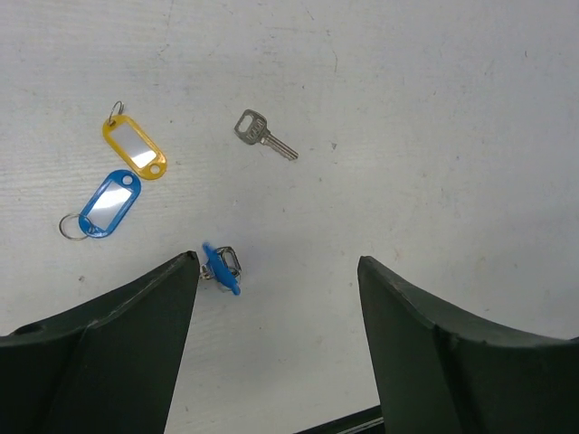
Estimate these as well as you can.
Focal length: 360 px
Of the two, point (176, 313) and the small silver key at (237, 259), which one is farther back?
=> The small silver key at (237, 259)
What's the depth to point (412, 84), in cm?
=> 31.9 cm
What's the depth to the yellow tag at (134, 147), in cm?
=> 23.6 cm
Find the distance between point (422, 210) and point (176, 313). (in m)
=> 0.256 m
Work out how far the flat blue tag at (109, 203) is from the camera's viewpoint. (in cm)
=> 23.0 cm
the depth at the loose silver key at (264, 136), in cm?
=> 26.9 cm
